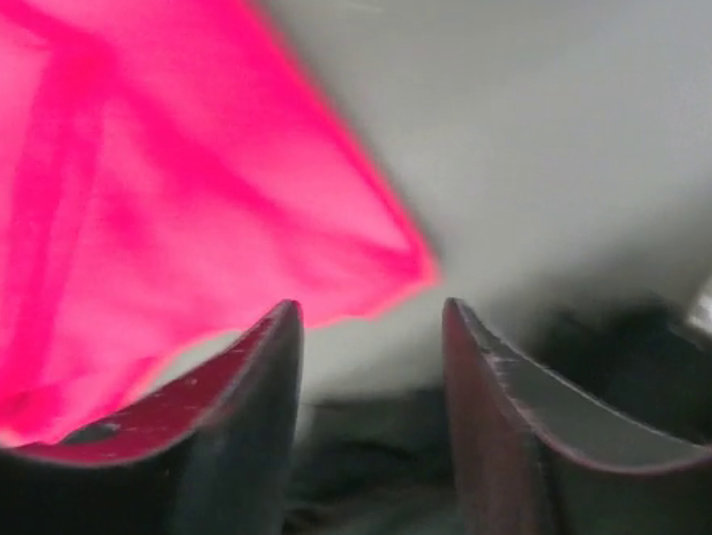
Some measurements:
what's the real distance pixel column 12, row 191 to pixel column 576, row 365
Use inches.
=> 9.5
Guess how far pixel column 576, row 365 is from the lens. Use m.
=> 0.256
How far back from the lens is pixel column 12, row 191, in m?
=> 0.263
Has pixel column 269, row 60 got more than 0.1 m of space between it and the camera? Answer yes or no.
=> Yes
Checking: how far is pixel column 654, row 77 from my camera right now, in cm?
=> 24.9
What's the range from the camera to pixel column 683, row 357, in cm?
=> 24.5
